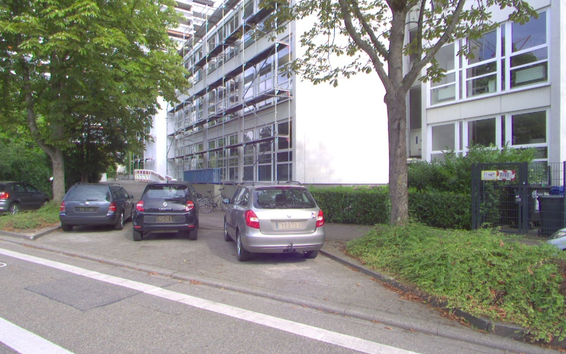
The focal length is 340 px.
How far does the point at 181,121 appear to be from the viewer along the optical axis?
29.8 meters

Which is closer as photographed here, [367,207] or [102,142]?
[367,207]

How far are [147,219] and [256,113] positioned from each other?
34.9 feet

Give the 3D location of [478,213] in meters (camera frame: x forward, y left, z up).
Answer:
(10.52, -5.81, -1.04)

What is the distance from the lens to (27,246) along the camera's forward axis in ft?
26.1

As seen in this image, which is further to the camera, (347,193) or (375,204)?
(347,193)

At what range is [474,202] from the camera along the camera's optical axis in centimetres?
993

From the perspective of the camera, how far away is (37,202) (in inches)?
596

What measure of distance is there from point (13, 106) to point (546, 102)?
2303 centimetres

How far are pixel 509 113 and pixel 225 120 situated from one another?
15.5 meters

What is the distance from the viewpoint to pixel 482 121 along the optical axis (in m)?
17.3

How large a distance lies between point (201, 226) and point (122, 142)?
11.4m

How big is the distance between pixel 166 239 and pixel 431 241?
6414mm

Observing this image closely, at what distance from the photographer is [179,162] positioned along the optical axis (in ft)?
101

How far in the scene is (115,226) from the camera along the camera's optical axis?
36.8ft

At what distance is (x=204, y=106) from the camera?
24.7 m

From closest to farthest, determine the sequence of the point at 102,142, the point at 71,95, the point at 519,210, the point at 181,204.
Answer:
the point at 181,204, the point at 519,210, the point at 71,95, the point at 102,142

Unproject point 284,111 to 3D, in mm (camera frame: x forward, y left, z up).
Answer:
(16117, -65, 2965)

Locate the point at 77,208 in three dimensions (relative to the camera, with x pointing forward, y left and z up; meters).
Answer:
(9.36, 5.80, -0.86)

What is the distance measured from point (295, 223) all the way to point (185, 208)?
3733 mm

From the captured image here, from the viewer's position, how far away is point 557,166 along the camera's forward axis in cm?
1339

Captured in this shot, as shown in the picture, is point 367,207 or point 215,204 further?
point 215,204

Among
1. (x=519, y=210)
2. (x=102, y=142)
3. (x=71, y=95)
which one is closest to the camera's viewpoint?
(x=519, y=210)
